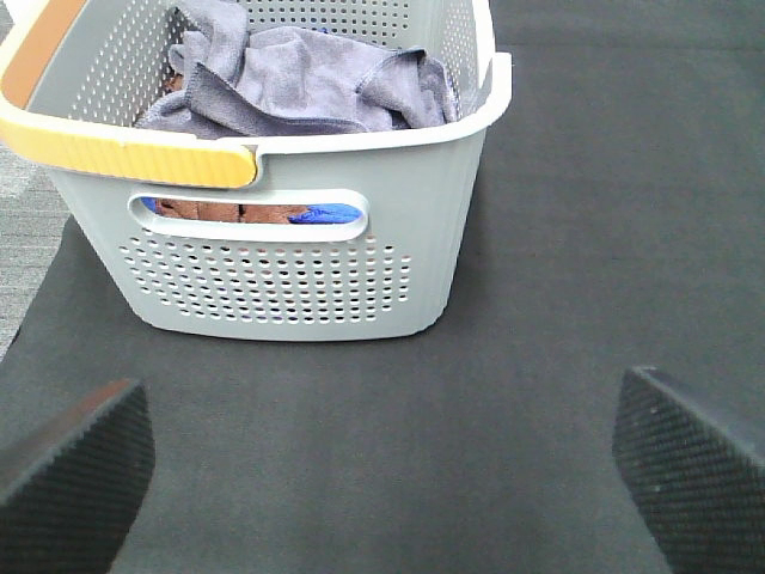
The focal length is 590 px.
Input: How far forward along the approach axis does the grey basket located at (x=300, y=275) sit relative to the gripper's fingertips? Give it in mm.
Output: Close to 218 mm.
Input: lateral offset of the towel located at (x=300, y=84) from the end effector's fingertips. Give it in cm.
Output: That's 6 cm to the left.
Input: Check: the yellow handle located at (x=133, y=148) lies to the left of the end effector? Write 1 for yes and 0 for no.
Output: 1
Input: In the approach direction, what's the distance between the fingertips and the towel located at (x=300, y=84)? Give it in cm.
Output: It's 41 cm.
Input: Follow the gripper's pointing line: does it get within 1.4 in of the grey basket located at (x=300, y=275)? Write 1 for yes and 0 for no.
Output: 0
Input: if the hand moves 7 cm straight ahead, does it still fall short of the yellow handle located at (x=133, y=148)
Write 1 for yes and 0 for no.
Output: 1
